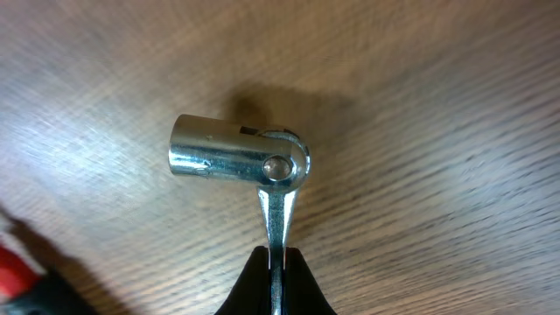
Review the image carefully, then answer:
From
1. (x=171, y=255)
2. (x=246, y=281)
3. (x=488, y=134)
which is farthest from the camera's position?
(x=171, y=255)

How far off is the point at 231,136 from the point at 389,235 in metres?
0.070

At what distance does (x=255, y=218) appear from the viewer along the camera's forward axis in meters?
0.105

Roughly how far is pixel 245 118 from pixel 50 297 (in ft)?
0.347

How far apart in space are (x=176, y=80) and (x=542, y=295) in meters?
0.156

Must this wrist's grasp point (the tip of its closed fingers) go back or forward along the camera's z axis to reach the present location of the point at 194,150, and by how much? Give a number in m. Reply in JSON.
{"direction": "back", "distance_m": 0.022}

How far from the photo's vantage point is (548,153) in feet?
0.299

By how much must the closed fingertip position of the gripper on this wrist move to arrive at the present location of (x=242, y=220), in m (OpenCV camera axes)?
(-0.013, -0.011, 0.010)

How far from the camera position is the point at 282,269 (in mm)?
86

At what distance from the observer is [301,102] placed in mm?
90

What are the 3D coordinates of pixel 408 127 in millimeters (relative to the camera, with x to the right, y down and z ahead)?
(42, -9, 91)

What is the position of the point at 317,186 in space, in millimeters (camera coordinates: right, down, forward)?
(14, 11, 99)

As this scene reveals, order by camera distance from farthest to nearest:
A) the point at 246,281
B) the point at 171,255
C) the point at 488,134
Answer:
the point at 171,255 > the point at 488,134 > the point at 246,281

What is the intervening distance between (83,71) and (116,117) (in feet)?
0.057

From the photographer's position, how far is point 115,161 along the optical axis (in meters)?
0.100

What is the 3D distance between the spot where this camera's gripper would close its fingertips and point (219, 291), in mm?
39

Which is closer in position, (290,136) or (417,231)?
(290,136)

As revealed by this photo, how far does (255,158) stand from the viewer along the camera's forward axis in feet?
0.239

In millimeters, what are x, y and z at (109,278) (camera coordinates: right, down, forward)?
(-70, 51, 118)

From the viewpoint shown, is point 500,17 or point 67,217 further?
point 67,217

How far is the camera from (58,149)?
10.0 centimetres

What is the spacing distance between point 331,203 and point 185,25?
7.4 centimetres

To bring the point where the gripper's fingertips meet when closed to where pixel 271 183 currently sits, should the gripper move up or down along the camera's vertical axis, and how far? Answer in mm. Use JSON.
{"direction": "up", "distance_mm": 28}

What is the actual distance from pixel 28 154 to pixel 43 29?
4.4cm

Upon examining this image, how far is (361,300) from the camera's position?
0.114 m

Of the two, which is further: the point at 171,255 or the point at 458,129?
the point at 171,255

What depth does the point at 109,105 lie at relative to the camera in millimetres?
94
